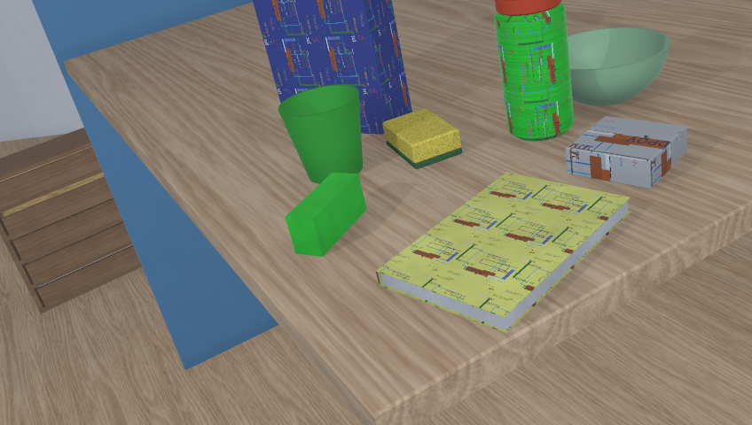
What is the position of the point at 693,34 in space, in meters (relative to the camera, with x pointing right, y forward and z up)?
(0.415, 0.973, 0.233)

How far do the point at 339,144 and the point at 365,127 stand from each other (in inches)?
5.16

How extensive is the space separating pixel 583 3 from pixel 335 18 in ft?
1.775

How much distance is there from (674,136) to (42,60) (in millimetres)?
3786

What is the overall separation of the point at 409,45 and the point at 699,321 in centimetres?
105.4

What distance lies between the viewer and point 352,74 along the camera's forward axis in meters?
0.862

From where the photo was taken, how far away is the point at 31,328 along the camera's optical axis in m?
2.325

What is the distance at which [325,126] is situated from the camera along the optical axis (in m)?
0.751

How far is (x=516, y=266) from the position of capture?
566 millimetres

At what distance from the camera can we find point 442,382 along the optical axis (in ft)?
1.639

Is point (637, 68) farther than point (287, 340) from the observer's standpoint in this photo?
No

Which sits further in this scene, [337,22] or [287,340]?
[287,340]

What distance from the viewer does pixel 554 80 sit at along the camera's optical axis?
2.457 feet

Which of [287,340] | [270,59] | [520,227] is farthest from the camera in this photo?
[287,340]

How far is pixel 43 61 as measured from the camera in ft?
12.526

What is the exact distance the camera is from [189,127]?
104.7 cm

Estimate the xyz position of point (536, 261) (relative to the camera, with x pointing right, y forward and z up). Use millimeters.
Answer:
(123, 567, -38)
